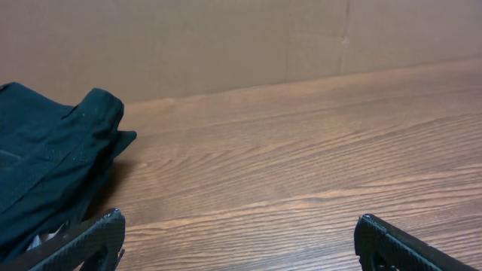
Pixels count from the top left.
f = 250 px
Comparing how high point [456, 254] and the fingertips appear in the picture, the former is lower.
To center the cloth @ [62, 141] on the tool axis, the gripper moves 19.1 centimetres to the left and 4.7 centimetres down.
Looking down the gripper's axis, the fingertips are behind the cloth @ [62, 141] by 15.9 centimetres.
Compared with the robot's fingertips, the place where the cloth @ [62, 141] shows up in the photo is higher.
